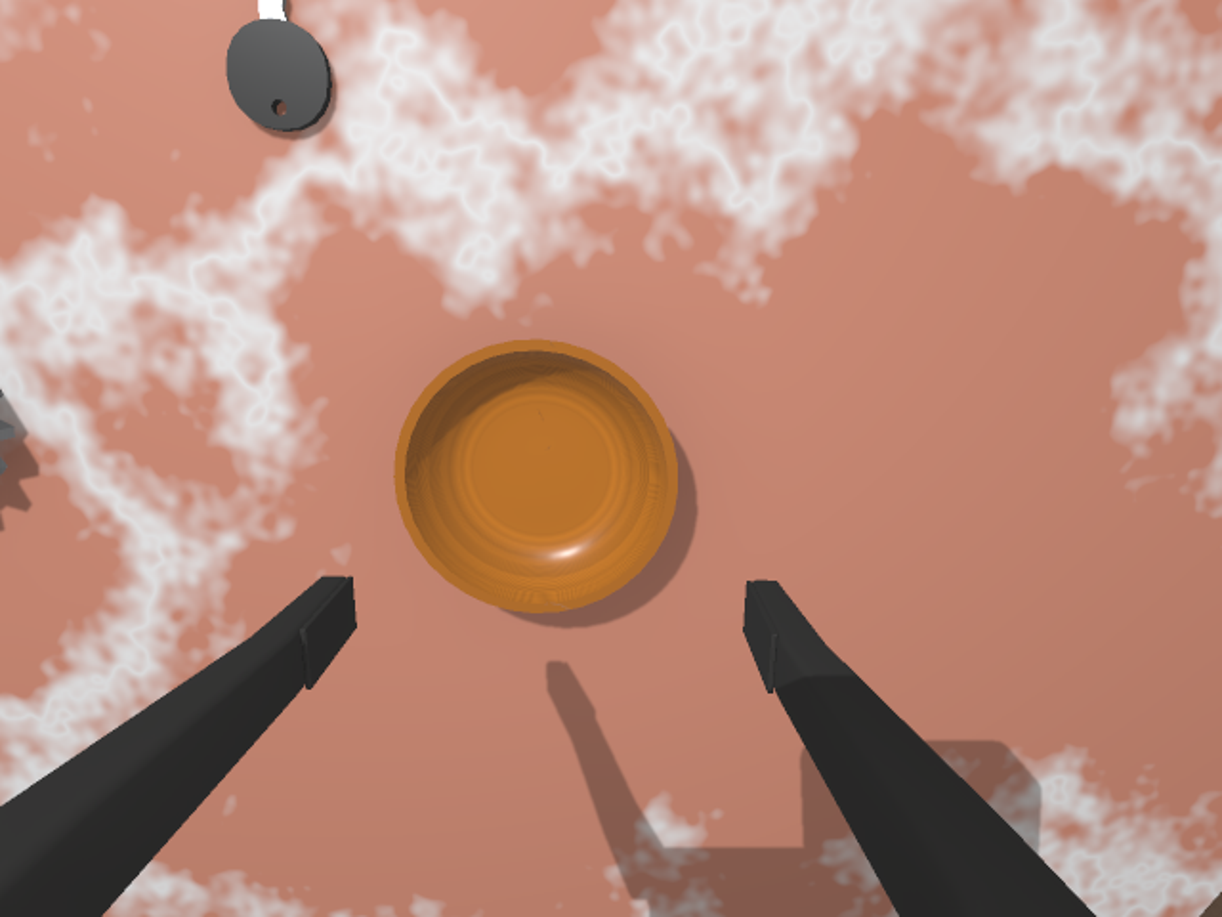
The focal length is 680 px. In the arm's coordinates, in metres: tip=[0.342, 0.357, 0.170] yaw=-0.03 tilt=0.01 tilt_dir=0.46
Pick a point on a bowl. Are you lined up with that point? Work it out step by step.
Bowl: at (535, 476)
Where the gripper would land: (569, 488)
Gap right in the image ≈ -0.010 m
Gap up in the image ≈ 0.004 m
Image right, in the arm's axes = (cos(yaw), sin(yaw)) = (cos(-0.03), sin(-0.03)) = (1.000, -0.030)
Image up, in the arm's axes = (-sin(yaw), cos(yaw)) = (0.030, 1.000)
Move = gap right × image right + gap up × image up = -0.010 × (1.000, -0.030) + 0.004 × (0.030, 1.000) = (-0.010, 0.004) m
Target = tip + move = (0.342, 0.357) + (-0.010, 0.004) = (0.332, 0.361) m
Length of the move = √((-0.010)² + 0.004²) = 0.011 m
Lined up (within 0.02 m)? 0.011 < 0.02, so yes
